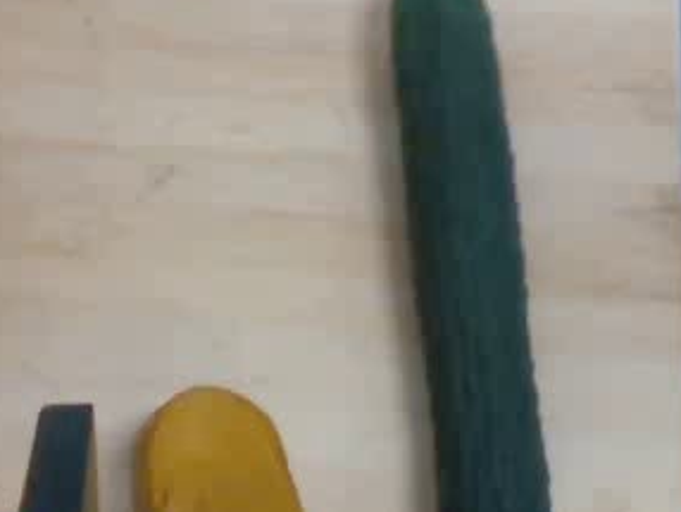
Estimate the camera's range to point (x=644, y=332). 52.5 centimeters.
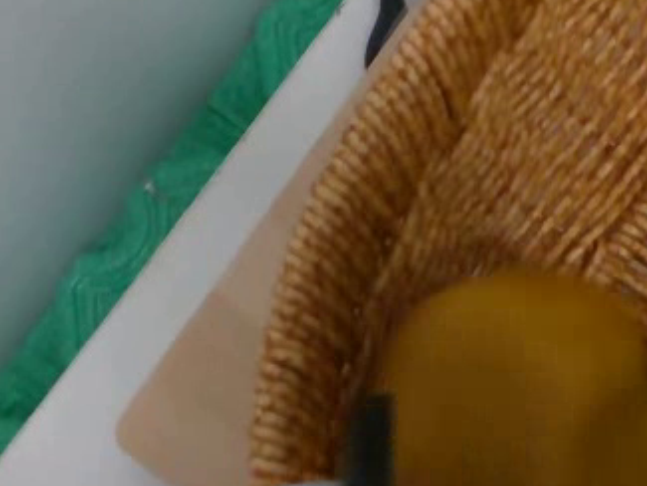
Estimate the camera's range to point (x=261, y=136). 32.0 centimeters.
